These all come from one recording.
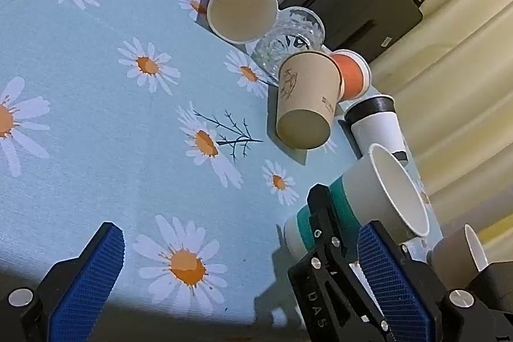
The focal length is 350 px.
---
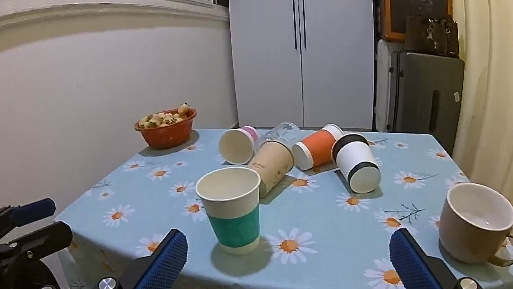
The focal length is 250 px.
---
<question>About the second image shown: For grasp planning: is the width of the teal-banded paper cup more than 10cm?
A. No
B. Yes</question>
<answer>A</answer>
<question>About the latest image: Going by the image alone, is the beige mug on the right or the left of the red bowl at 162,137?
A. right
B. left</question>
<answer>A</answer>
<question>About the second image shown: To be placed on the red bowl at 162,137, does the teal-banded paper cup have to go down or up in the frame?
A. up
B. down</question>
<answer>A</answer>
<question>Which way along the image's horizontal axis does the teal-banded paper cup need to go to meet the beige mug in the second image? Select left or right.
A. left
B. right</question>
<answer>B</answer>
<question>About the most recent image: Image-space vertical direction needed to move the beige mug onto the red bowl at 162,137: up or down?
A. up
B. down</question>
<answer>A</answer>
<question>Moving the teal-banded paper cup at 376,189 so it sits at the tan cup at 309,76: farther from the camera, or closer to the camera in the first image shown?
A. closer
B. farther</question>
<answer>B</answer>
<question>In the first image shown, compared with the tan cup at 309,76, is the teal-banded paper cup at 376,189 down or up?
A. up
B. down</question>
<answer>B</answer>
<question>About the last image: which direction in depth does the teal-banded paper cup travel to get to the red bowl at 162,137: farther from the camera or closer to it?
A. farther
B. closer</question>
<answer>A</answer>
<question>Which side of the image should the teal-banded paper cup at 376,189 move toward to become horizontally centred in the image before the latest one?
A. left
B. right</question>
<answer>A</answer>
